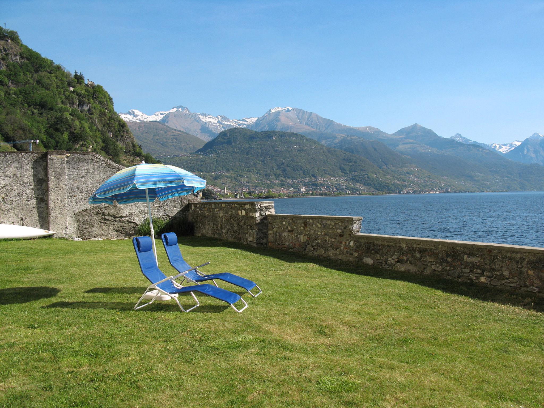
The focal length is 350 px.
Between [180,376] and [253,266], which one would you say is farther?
[253,266]

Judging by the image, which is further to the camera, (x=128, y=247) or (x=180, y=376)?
(x=128, y=247)

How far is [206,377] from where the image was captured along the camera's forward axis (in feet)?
10.2

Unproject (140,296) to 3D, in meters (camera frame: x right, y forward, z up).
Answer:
(-2.14, 5.65, -1.50)

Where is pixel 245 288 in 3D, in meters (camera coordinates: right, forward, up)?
(-0.41, 5.34, -1.30)

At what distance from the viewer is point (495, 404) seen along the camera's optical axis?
2.84 m

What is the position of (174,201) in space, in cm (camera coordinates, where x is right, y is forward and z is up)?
(-398, 1425, 10)

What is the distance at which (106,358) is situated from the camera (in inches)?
134

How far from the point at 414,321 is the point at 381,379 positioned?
6.11 feet

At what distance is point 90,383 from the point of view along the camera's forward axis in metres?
2.96

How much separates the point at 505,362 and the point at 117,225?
12852 millimetres

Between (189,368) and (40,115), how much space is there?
93.2 meters

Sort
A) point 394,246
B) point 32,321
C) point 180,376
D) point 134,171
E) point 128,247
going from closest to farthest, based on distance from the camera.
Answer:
point 180,376 → point 32,321 → point 134,171 → point 394,246 → point 128,247

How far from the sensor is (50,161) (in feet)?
39.8

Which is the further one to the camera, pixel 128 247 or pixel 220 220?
pixel 220 220

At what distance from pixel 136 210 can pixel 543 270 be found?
1260 cm

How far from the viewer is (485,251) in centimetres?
633

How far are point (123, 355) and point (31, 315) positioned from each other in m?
1.95

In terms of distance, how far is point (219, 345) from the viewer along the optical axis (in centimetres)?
378

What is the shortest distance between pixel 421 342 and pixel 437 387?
105 centimetres

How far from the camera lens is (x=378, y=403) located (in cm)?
279

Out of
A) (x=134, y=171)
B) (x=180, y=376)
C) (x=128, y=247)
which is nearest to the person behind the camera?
(x=180, y=376)

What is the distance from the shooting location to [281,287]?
21.0ft
